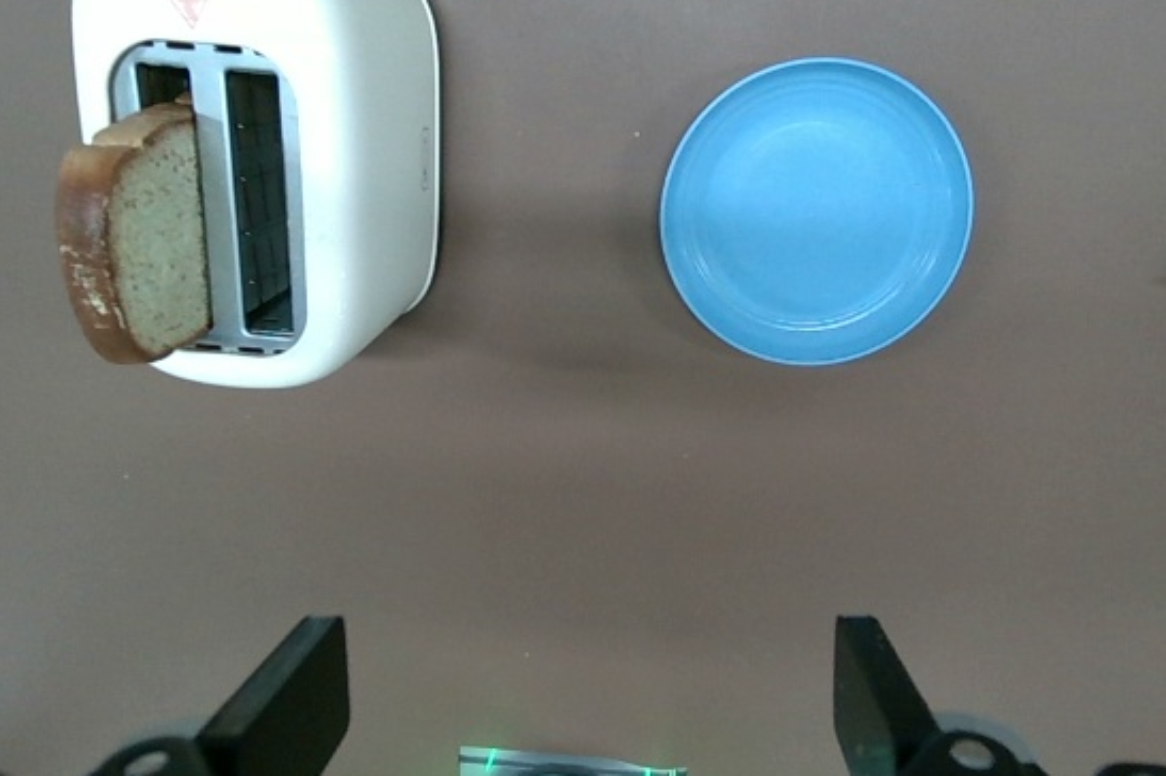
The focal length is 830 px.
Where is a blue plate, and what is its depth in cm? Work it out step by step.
Location: (819, 207)
Opposite edges: (659, 212), (973, 212)
Apparent size = 973 - 659 = 314 px
Real size ≈ 19.9 cm
Distance = focal length * real size / apparent size = 830 * 19.9 / 314 = 52.6 cm
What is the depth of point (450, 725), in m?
0.694
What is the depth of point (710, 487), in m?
0.615
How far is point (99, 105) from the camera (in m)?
0.381
